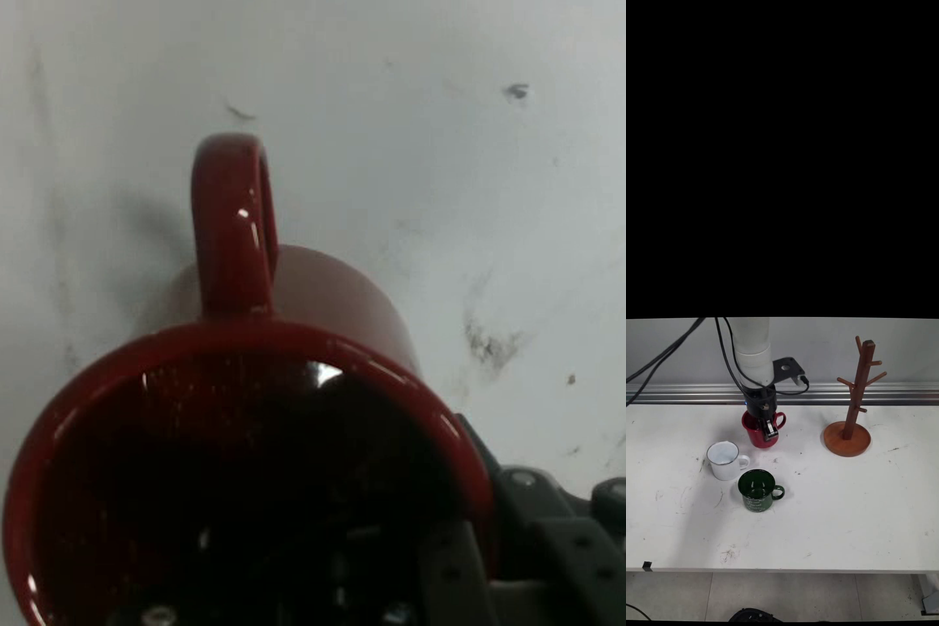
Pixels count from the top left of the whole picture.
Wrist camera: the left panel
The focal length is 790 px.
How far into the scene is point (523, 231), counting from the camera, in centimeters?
About 26.7 centimeters.
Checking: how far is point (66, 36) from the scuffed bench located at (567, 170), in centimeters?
About 17.4 centimeters.
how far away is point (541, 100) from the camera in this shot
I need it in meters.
About 0.261 meters.
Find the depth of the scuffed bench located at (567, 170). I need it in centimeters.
About 26.4 centimeters.
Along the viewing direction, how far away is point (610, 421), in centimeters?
About 27.5 centimeters.
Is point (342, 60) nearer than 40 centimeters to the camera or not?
Yes.
